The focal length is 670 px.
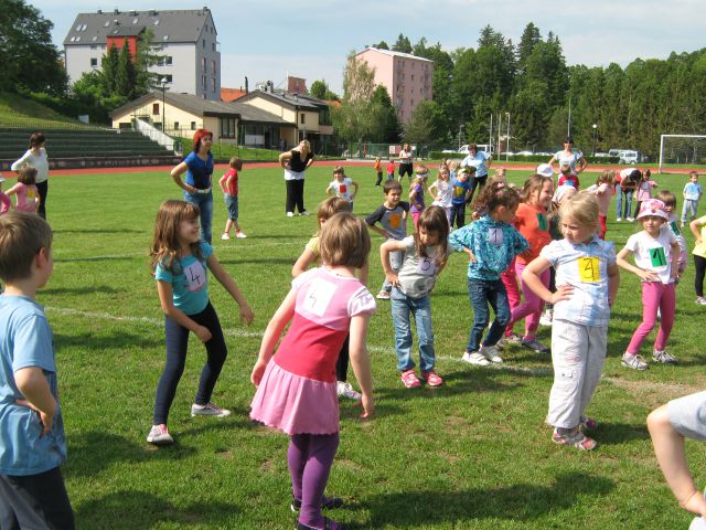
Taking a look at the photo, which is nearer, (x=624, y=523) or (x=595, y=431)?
(x=624, y=523)

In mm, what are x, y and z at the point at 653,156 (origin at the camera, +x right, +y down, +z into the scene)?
(32804, -11858, 73125)

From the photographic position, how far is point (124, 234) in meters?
15.3

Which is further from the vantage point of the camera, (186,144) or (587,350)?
(186,144)

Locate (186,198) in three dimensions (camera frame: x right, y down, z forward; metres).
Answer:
(-2.72, -1.09, 10.97)

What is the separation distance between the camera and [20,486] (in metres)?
2.87

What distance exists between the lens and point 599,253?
4.98 m

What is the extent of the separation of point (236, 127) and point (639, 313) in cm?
7329

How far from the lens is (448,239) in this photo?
6352mm

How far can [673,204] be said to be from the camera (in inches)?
300

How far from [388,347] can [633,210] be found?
51.5 feet

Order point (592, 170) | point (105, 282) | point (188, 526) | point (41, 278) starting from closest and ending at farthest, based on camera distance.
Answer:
1. point (41, 278)
2. point (188, 526)
3. point (105, 282)
4. point (592, 170)

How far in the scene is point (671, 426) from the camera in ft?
7.35

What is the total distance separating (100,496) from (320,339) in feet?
5.99

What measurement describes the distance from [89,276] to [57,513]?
8335 millimetres

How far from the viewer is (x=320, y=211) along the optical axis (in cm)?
550

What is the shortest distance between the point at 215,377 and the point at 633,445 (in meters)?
3.22

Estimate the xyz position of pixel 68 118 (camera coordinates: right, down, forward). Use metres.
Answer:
(-30.60, -15.75, 72.19)

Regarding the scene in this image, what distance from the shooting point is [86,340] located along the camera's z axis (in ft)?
24.1

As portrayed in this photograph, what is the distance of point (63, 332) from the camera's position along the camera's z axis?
25.0 ft

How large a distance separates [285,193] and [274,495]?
22370 millimetres

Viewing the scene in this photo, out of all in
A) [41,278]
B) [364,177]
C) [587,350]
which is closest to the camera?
[41,278]

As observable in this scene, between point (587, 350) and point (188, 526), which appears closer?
point (188, 526)
